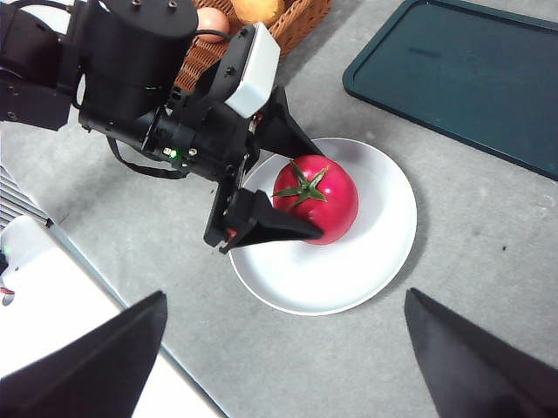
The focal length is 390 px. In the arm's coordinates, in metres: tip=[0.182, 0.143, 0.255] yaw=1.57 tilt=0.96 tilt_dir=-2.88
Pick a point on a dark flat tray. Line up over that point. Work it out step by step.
Dark flat tray: pixel (471, 73)
Going straight down, the gripper lands at: (386, 391)
Gap right in the image ≈ 0.125 m
Gap up in the image ≈ 0.295 m
Image right, in the arm's axes = (cos(yaw), sin(yaw)) = (cos(1.57), sin(1.57)) = (0.001, 1.000)
Image up, in the arm's axes = (-sin(yaw), cos(yaw)) = (-1.000, 0.001)
Move = gap right × image right + gap up × image up = 0.125 × (0.001, 1.000) + 0.295 × (-1.000, 0.001) = (-0.295, 0.125) m
New position = tip + move = (0.182, 0.143) + (-0.295, 0.125) = (-0.113, 0.268) m
Length of the move = √((-0.295)² + 0.125²) = 0.320 m
Lined up already (within 0.02 m)? 0.320 ≥ 0.02, so no
